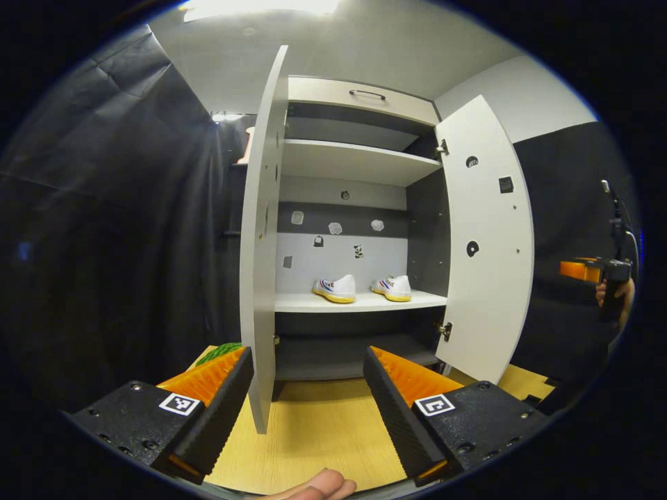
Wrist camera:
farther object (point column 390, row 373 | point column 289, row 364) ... Point column 289, row 364.
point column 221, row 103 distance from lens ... 85 cm.
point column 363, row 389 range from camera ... 52 cm.
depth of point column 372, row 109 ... 52 cm.
